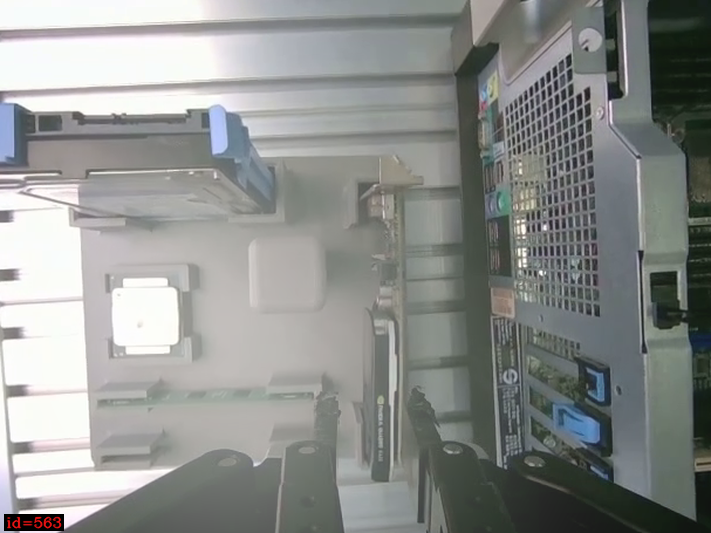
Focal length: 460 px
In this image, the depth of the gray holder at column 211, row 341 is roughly 311 mm.
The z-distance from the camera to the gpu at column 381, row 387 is 241 mm.
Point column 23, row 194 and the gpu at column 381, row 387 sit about 183 mm from each other.
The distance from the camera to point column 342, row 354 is 318 mm.
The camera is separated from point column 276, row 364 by 314 mm.
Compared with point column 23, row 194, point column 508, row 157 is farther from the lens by 83 mm.
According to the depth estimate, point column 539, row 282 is 237 mm from the camera.
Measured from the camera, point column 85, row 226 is 274 mm away.
